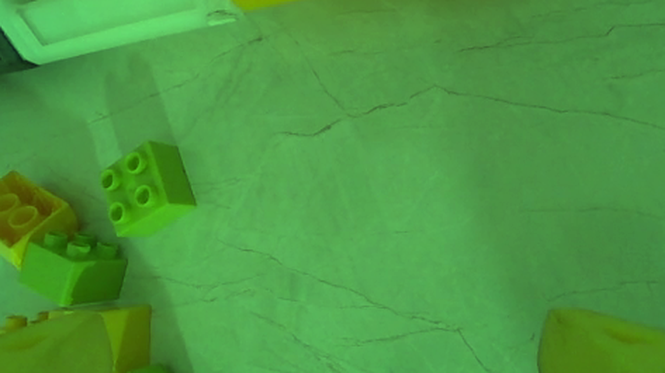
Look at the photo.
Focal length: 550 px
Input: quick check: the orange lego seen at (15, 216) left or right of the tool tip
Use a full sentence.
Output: Horizontally, the orange lego seen at (15, 216) is offset from the gripper to the left.
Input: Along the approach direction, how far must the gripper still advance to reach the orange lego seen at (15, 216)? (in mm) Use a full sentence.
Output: To be level with the orange lego seen at (15, 216), the gripper must still advance 148 millimetres.
